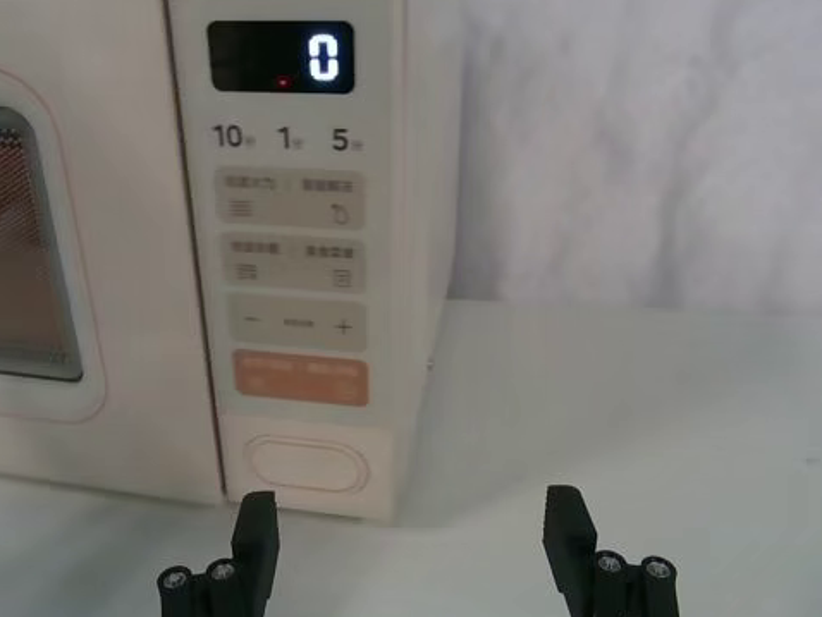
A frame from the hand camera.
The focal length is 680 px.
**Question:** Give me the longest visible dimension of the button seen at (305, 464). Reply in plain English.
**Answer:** It's about 0.054 meters long.

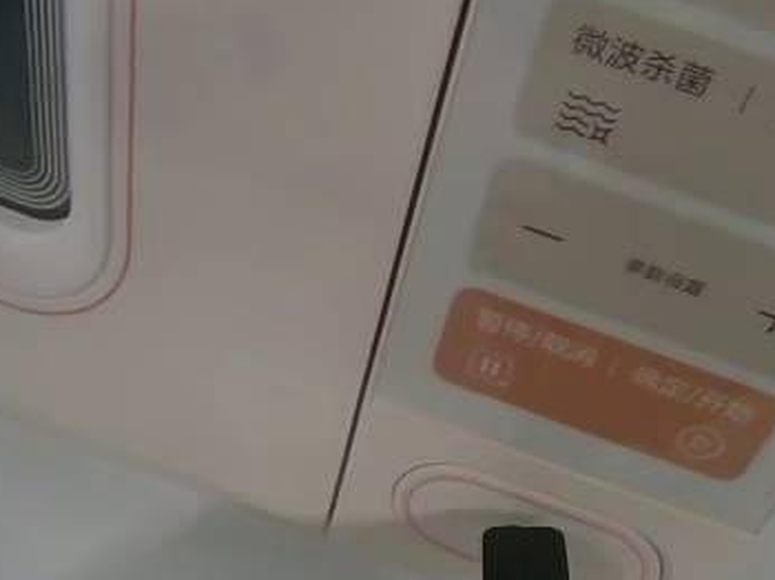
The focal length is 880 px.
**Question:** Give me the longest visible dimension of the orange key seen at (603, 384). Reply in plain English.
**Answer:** It's about 0.059 meters long.

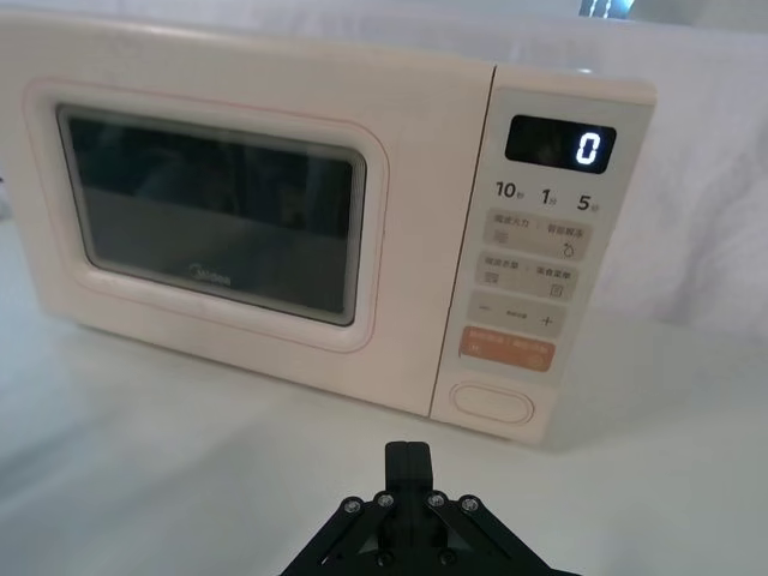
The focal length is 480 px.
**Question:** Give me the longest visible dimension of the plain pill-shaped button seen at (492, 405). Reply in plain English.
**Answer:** It's about 0.057 meters long.

